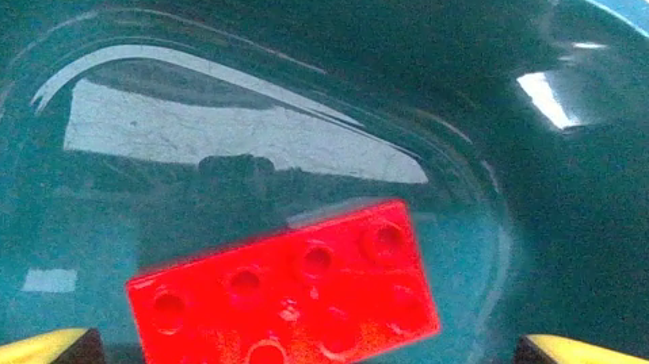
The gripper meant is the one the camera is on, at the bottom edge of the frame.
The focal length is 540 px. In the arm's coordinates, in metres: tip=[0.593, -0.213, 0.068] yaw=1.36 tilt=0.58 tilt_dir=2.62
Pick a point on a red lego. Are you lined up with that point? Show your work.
Red lego: pixel (283, 303)
Where the gripper would land: (289, 334)
Gap right in the picture ~ -0.001 m
Gap up in the picture ~ 0.007 m
Picture right, in the arm's axes = (cos(yaw), sin(yaw)) = (cos(1.36), sin(1.36)) = (0.209, 0.978)
Picture up, in the arm's axes = (-sin(yaw), cos(yaw)) = (-0.978, 0.209)
Move = gap right * picture right + gap up * picture up = -0.001 * (0.209, 0.978) + 0.007 * (-0.978, 0.209) = (-0.007, 0.000) m
Target = tip + move = (0.593, -0.213) + (-0.007, 0.000) = (0.586, -0.213) m
Length of the move = sqrt((-0.007)**2 + 0.000**2) = 0.007 m
Lined up (within 0.02 m)? 0.007 < 0.02, so yes
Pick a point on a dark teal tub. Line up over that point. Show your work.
Dark teal tub: pixel (584, 107)
Where the gripper would land: (289, 334)
Gap right in the picture ~ 0.051 m
Gap up in the picture ~ 0.047 m
Picture right, in the arm's axes = (cos(yaw), sin(yaw)) = (cos(1.36), sin(1.36)) = (0.209, 0.978)
Picture up, in the arm's axes = (-sin(yaw), cos(yaw)) = (-0.978, 0.209)
Move = gap right * picture right + gap up * picture up = 0.051 * (0.209, 0.978) + 0.047 * (-0.978, 0.209) = (-0.035, 0.060) m
Target = tip + move = (0.593, -0.213) + (-0.035, 0.060) = (0.558, -0.153) m
Length of the move = sqrt((-0.035)**2 + 0.060**2) = 0.069 m
Already lined up (within 0.02 m)? 0.069 >= 0.02, so no
